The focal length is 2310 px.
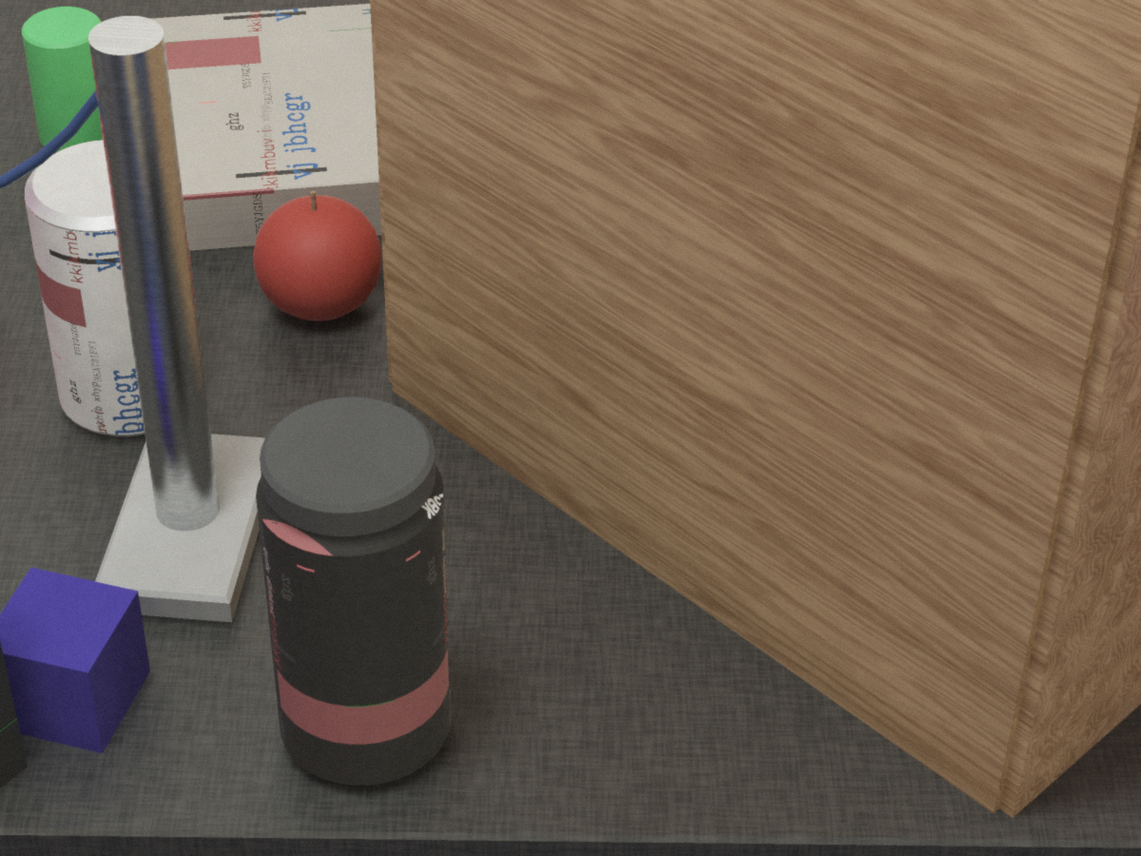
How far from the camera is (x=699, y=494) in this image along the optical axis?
935 millimetres

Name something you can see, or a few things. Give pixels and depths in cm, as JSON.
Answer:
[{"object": "block", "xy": [72, 657], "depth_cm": 88.3}]

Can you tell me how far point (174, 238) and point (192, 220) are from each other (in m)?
0.261

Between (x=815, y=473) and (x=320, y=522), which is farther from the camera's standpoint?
(x=815, y=473)

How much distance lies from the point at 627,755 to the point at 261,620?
167mm

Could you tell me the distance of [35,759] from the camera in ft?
2.967

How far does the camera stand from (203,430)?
95.4 centimetres

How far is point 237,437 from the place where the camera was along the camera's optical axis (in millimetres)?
1028

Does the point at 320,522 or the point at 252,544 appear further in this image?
the point at 252,544

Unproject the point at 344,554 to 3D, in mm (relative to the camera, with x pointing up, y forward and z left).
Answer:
(-44, 809, 79)

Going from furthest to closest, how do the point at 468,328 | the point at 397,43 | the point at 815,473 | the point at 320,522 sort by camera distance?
the point at 468,328 > the point at 397,43 > the point at 815,473 > the point at 320,522

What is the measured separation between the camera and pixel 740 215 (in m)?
0.835

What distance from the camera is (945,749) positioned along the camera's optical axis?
0.893m

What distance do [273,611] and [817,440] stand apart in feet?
0.692

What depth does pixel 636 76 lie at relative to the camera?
842 mm

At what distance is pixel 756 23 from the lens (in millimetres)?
783

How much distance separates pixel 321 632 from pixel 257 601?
142mm

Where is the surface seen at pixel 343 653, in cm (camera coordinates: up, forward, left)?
(-8.2, 84.1, 8.2)
